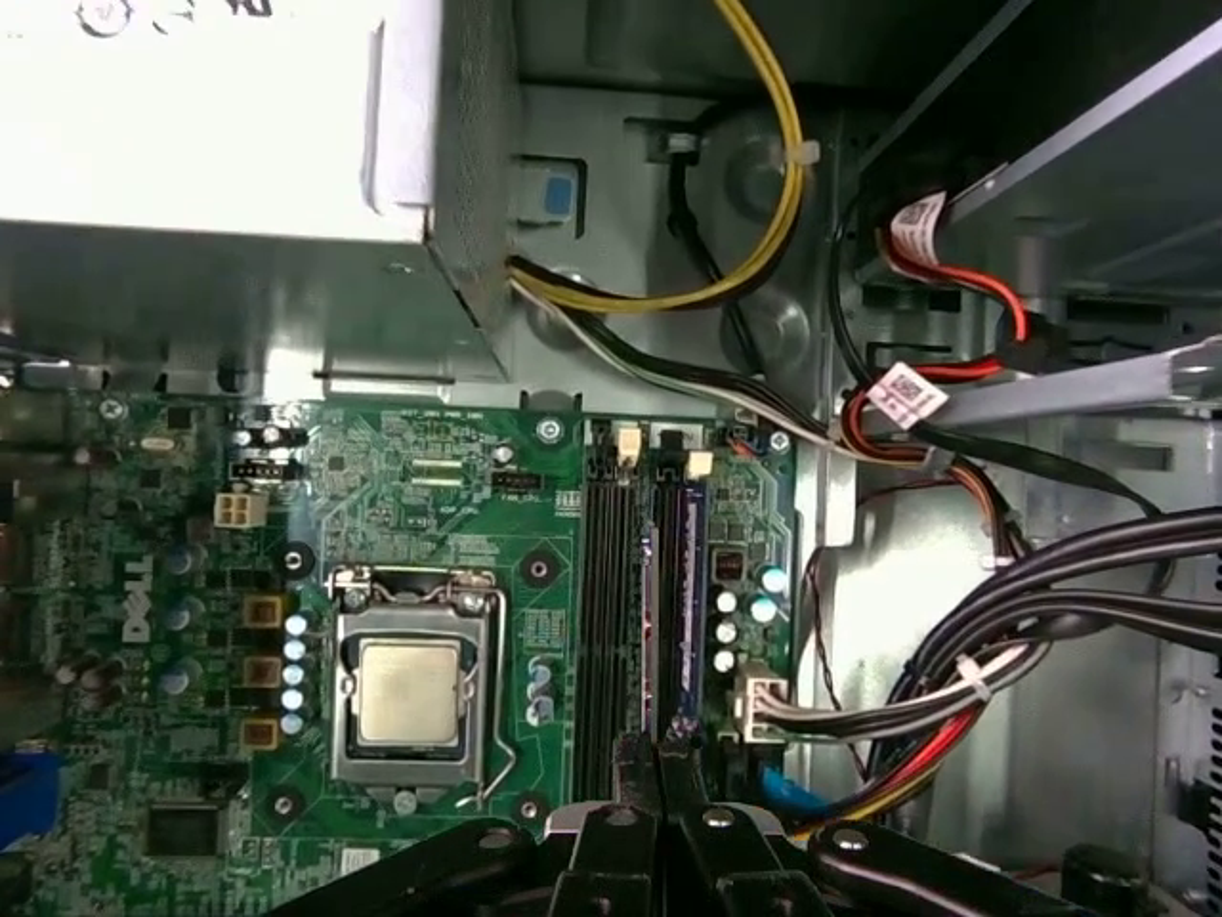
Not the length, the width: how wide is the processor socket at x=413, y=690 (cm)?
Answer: 3 centimetres
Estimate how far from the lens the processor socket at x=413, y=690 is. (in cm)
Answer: 23 centimetres
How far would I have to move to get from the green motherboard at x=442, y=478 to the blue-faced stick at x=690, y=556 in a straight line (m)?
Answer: 0.08 metres
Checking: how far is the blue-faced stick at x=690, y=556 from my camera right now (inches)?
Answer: 9 inches
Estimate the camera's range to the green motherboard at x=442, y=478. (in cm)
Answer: 23 centimetres
